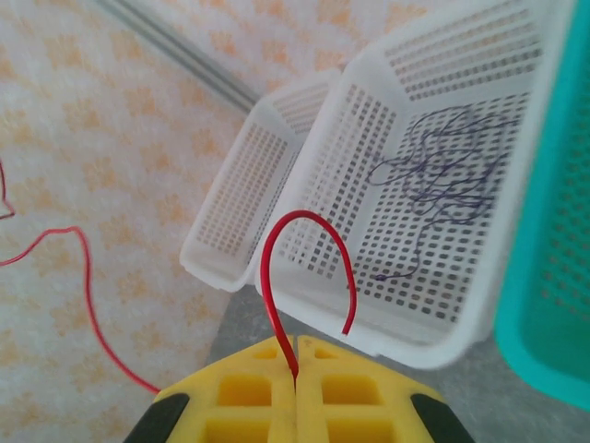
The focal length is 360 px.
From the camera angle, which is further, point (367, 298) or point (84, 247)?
point (84, 247)

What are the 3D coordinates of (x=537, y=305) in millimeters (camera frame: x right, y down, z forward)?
(136, 50, 203)

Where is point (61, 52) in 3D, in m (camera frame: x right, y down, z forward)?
(-0.361, -0.253, 0.542)

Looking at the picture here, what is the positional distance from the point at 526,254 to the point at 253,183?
53.8 centimetres

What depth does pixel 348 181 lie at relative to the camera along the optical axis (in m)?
0.47

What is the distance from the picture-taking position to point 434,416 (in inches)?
2.28

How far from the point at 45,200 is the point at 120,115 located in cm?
17.5

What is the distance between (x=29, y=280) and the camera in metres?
0.51

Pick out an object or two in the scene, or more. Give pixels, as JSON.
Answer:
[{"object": "red cable", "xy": [304, 212]}]

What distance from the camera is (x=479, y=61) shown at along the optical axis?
39.2 centimetres

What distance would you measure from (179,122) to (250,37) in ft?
0.64

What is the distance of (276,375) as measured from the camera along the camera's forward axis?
0.234ft

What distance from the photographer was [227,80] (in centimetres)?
67.8

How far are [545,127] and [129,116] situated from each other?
58.5 centimetres

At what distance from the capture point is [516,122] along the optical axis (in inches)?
14.43

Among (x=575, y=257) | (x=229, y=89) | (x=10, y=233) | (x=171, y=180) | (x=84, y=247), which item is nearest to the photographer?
(x=575, y=257)

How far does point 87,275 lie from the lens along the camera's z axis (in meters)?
0.56

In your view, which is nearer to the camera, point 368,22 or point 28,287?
point 368,22
